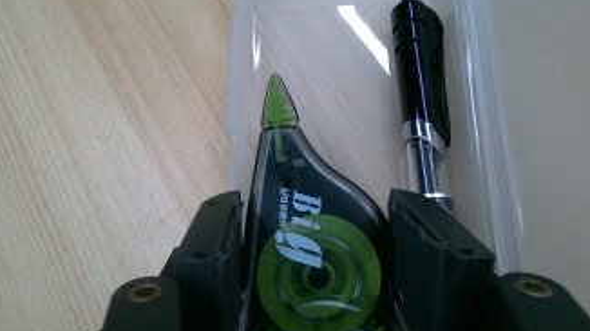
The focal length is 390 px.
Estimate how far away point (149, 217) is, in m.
0.135
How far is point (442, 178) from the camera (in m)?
0.118
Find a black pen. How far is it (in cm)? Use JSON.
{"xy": [418, 29], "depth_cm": 12.7}
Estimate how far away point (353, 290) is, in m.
0.086
